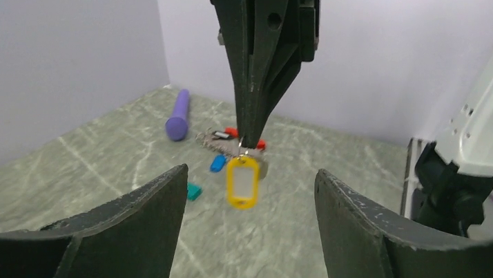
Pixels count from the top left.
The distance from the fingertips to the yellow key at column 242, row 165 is 0.048 meters.
